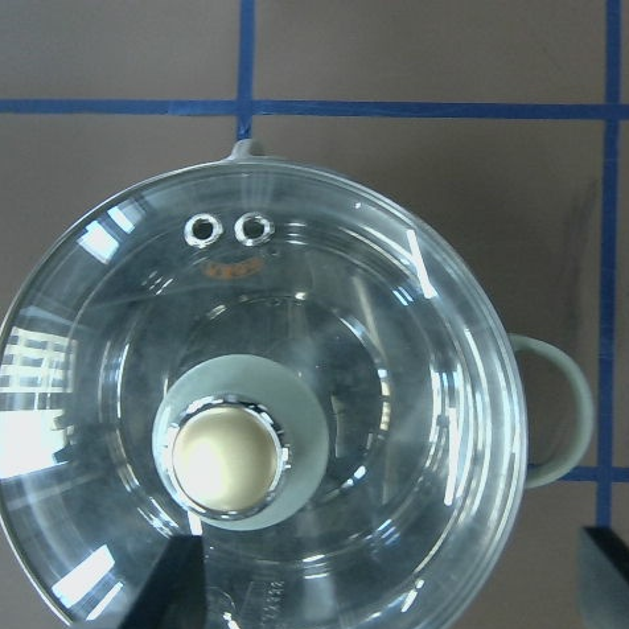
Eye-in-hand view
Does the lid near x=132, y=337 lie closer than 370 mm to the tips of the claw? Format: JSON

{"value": true}

